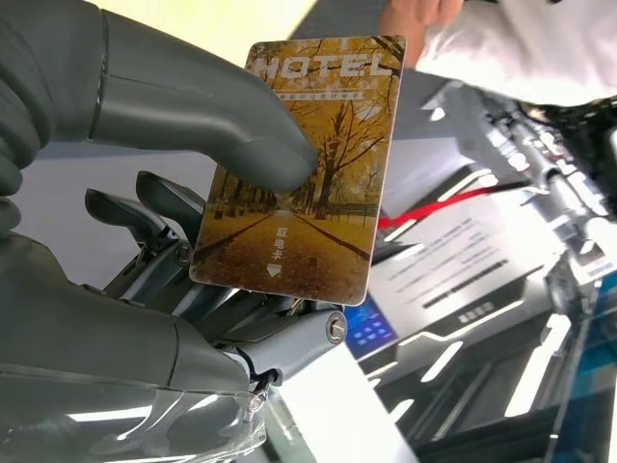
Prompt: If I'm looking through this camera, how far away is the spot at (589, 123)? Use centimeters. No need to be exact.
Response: The depth is 176 centimeters.

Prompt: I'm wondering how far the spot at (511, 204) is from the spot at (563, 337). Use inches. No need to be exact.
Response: About 128 inches apart.

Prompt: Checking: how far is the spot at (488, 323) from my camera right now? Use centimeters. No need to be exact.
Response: I'd estimate 752 centimeters.

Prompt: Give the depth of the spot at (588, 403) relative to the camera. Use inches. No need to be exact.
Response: Looks like 133 inches.

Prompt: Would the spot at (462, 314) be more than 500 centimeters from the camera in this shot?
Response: yes

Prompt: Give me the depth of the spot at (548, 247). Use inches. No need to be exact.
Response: Around 275 inches.

